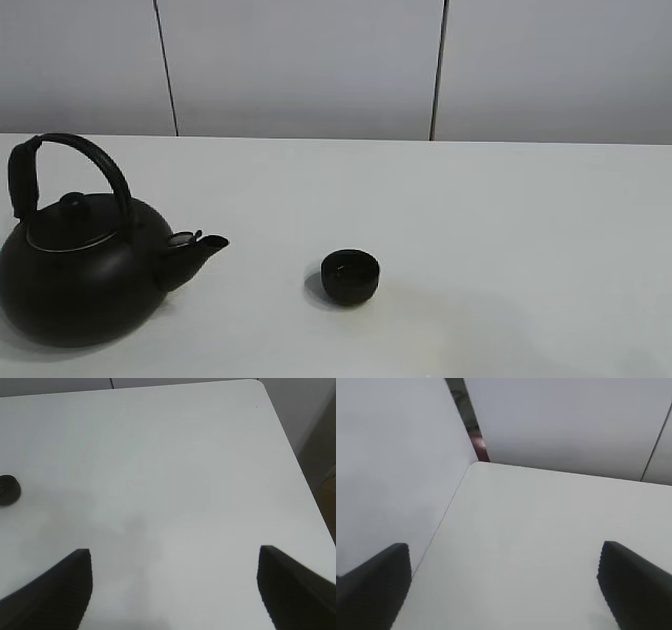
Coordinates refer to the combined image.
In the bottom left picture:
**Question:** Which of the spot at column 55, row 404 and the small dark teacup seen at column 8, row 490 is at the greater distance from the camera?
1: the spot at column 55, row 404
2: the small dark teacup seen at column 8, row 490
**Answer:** 1

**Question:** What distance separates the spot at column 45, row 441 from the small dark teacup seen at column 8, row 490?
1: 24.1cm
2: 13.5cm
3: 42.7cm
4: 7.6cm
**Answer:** 2

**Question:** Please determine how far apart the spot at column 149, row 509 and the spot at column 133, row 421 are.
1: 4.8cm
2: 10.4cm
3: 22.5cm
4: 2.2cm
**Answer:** 3

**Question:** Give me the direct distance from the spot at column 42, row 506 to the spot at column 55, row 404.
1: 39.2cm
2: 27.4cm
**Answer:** 2

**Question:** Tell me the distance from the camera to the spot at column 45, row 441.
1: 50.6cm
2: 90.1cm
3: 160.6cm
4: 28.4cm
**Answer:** 1

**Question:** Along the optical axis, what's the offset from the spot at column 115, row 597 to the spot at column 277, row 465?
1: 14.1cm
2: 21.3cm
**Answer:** 1

